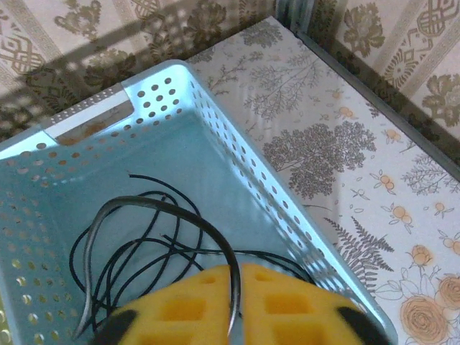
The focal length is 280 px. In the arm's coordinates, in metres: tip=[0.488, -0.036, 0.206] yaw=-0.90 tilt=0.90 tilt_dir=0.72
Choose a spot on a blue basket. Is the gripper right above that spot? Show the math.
Blue basket: pixel (216, 116)
Going straight down, the gripper lands at: (235, 279)
Offset right in the picture ≈ -0.020 m
Offset up in the picture ≈ 0.154 m
Picture right, in the arm's axes = (cos(yaw), sin(yaw)) = (cos(-0.90), sin(-0.90)) = (0.622, -0.783)
Picture up, in the arm's axes = (-sin(yaw), cos(yaw)) = (0.783, 0.622)
Move = offset right × picture right + offset up × picture up = -0.020 × (0.622, -0.783) + 0.154 × (0.783, 0.622) = (0.108, 0.111) m
Target = tip + move = (0.488, -0.036) + (0.108, 0.111) = (0.596, 0.075) m
Distance to move = √(0.108² + 0.111²) = 0.155 m
Lined up (within 0.02 m)? 0.155 ≥ 0.02, so no
